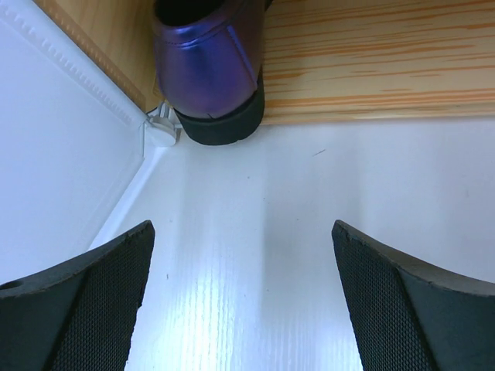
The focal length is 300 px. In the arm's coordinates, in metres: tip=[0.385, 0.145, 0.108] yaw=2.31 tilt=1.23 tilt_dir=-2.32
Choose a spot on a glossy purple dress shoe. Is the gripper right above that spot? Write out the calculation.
Glossy purple dress shoe: pixel (209, 40)
Going straight down, the gripper lands at: (271, 253)
Gap right in the image ≈ -0.014 m
Gap up in the image ≈ 0.103 m
Image right, in the arm's axes = (cos(yaw), sin(yaw)) = (cos(2.31), sin(2.31)) = (-0.674, 0.739)
Image up, in the arm's axes = (-sin(yaw), cos(yaw)) = (-0.739, -0.674)
Move = gap right × image right + gap up × image up = -0.014 × (-0.674, 0.739) + 0.103 × (-0.739, -0.674) = (-0.067, -0.080) m
New position = tip + move = (0.385, 0.145) + (-0.067, -0.080) = (0.318, 0.065) m
Distance to move = √((-0.067)² + (-0.080)²) = 0.104 m
Lined up (within 0.02 m)? 0.104 ≥ 0.02, so no
